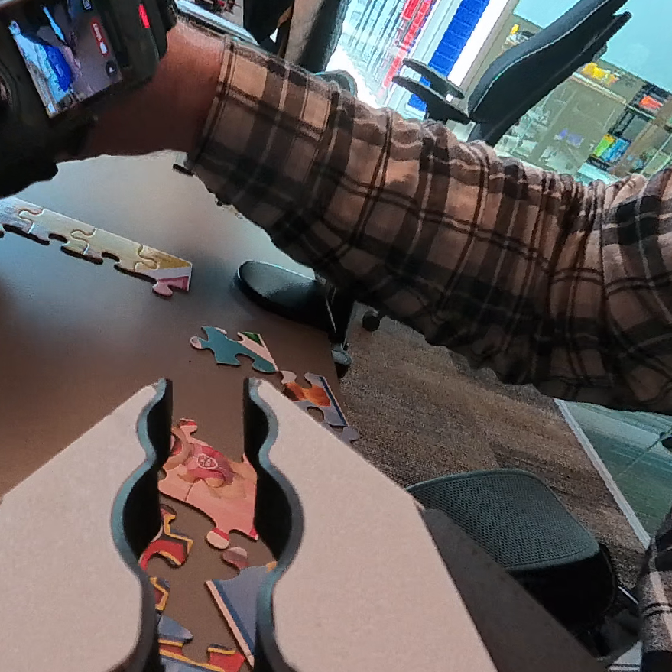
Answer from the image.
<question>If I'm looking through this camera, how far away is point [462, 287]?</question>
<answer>Approximately 0.405 metres.</answer>
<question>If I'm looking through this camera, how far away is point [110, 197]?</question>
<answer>Approximately 0.432 metres.</answer>
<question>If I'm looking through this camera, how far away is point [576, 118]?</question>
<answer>Approximately 4.134 metres.</answer>
